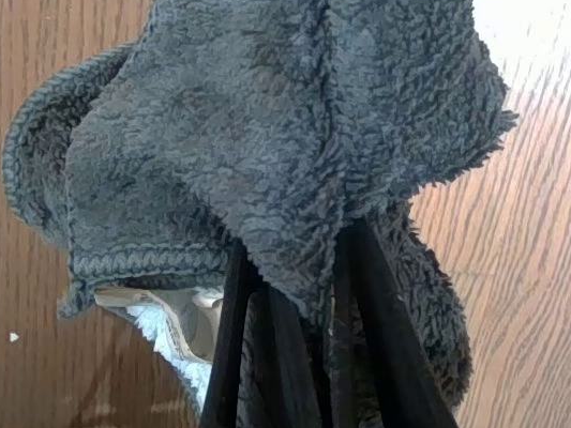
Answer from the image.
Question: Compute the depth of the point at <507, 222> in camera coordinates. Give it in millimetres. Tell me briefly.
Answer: 499 mm or so.

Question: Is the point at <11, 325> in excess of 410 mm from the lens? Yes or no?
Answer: yes

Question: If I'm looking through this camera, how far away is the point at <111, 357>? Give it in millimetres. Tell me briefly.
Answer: Looks like 521 mm.

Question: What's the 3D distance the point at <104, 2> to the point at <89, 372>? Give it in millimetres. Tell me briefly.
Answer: Somewhere around 276 mm.

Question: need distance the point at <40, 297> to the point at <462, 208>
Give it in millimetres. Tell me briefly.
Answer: They're about 313 mm apart.

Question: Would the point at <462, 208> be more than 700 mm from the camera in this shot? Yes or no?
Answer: no

